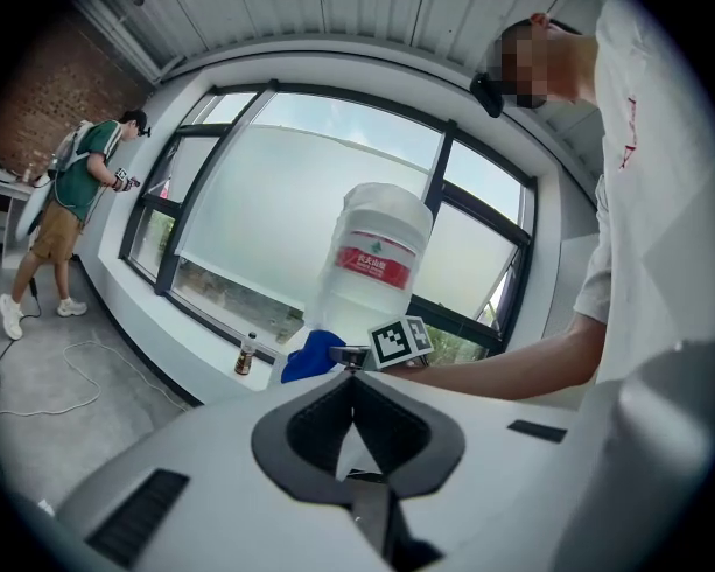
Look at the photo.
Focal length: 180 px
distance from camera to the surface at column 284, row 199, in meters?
1.098 m.
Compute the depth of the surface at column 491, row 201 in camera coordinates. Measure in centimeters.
Its depth is about 115.3 cm.
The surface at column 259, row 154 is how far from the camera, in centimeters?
About 109.4 cm from the camera.
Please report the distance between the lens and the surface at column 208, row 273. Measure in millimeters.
1120 mm, roughly.
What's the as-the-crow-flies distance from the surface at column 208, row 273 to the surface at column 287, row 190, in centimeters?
Around 88.2 cm, point to point.
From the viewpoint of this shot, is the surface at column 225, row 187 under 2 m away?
Yes
